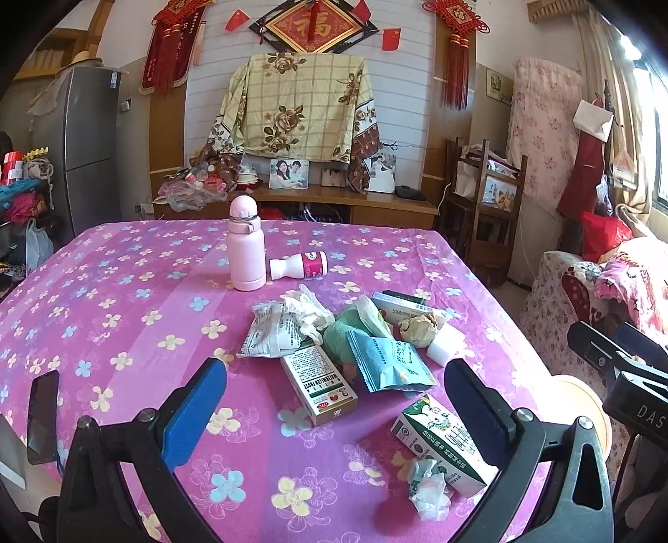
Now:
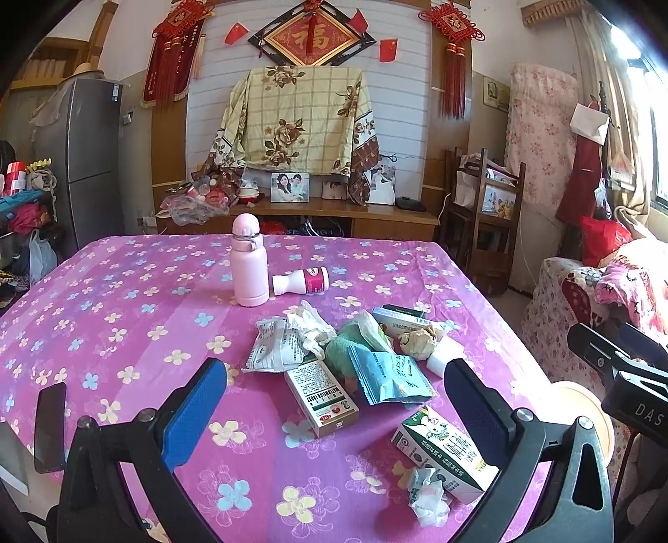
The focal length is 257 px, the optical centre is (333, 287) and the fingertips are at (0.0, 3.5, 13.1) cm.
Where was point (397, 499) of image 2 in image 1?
[396, 491]
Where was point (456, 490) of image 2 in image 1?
[457, 483]
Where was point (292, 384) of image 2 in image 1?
[289, 369]
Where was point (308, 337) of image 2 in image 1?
[305, 322]
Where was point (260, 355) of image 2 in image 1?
[255, 340]
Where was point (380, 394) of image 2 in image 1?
[380, 381]
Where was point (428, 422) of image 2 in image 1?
[430, 412]
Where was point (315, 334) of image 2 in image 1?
[313, 318]
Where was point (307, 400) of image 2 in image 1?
[303, 387]
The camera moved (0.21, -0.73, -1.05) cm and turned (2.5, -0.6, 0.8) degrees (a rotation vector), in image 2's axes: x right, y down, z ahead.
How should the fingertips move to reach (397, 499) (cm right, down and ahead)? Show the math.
In image 1: (396, 491)
Lens distortion: too large to triangulate
Depth ~ 18.1 cm
Right of the camera ~ 6.2 cm
Down from the camera ~ 20.7 cm
Offset = (right, down, depth) - fingertips = (6.2, 20.7, 18.1) - (0.0, 3.5, 13.1) = (6.2, 17.2, 5.0) cm
Between the fingers? no
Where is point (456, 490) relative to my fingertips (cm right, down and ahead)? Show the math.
In image 1: (457, 483)
Lens distortion: large, but it mostly cancels out here
Corrected for the turn = (457, 483) rotated by (-2.5, 0.6, -0.8) degrees = (468, 501)
Parallax in x = 468 - 456 = 12 px
Pixels from centre = 468 - 333 = 135 px
Depth = (focal length * move right - pixels from centre * move ahead) / parallax = (257 * 0.21 - 135 * (-1.05)) / 12 = (53.97 - (-141.75)) / 12 = 195.72 / 12 = 16.3 cm
Right of the camera ~ 11.6 cm
Down from the camera ~ 19.2 cm
Offset = (right, down, depth) - fingertips = (11.6, 19.2, 16.3) - (0.0, 3.5, 13.1) = (11.6, 15.7, 3.2) cm
Between the fingers? no
